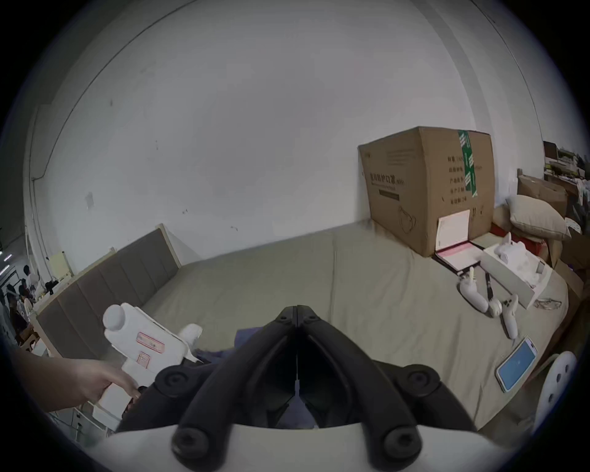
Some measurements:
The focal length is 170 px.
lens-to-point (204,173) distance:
101.3 cm
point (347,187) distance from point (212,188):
89.2 cm
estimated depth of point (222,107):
86.2 cm
